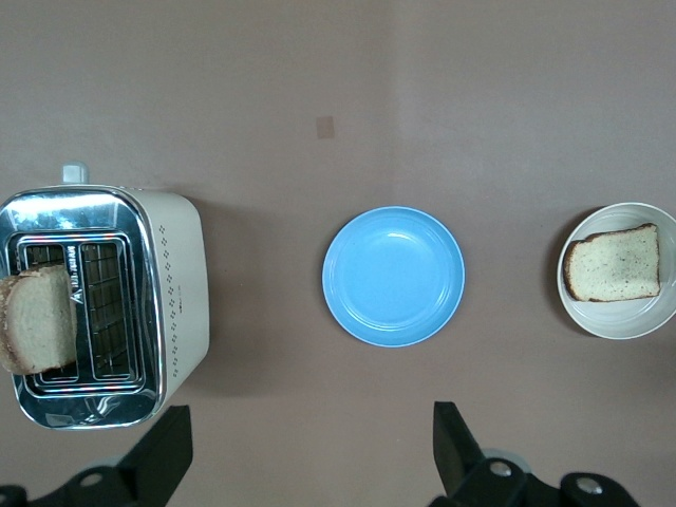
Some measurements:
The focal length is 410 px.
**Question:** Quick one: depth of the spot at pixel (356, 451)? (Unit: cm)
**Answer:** It's 62.0 centimetres away.

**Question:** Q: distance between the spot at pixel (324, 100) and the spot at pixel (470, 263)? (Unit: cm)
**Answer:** Straight line: 30.8 centimetres.

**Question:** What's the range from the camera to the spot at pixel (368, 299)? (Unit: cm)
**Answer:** 58.6 centimetres.

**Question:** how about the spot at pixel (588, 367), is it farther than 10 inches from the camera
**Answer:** Yes

